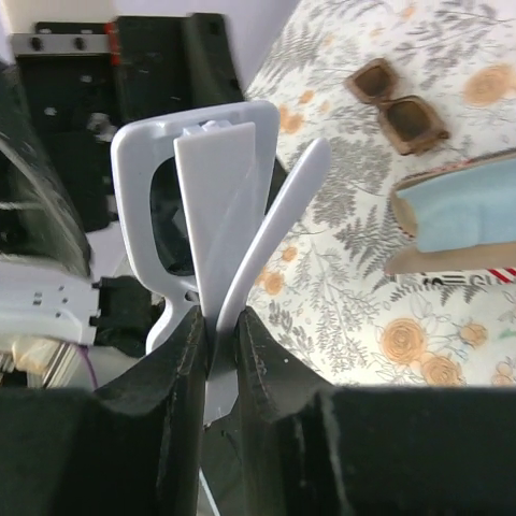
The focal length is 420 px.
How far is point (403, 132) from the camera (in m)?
0.393
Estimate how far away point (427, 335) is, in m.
0.346
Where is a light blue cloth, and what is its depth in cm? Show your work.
Pixel: (505, 201)
Edges: (479, 165), (491, 243)
Apparent span = √((491 - 479)² + (243 - 165)²) = 79 px
Actual span ≈ 5.9 cm
Distance from the camera = focal length · actual span / apparent span = 420 · 5.9 / 79 = 31.4 cm
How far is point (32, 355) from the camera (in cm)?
100.5
